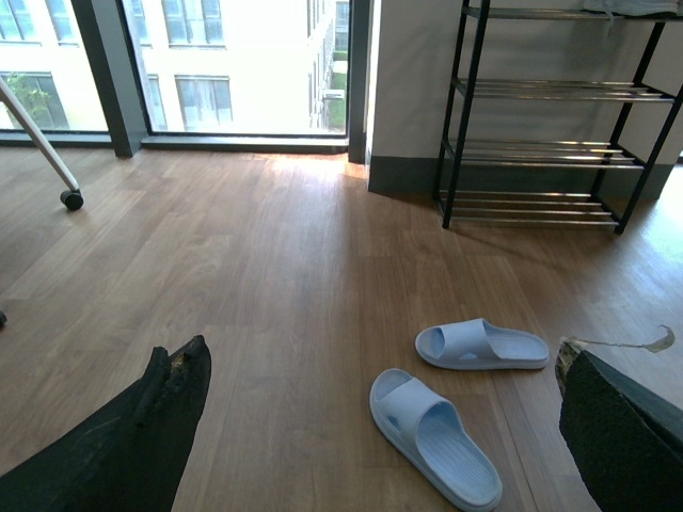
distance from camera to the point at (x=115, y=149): 164 cm
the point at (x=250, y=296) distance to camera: 91 cm
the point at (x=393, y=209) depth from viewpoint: 130 cm
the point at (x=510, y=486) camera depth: 60 cm
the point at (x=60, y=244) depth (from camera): 107 cm
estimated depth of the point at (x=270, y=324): 84 cm
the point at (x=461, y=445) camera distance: 61 cm
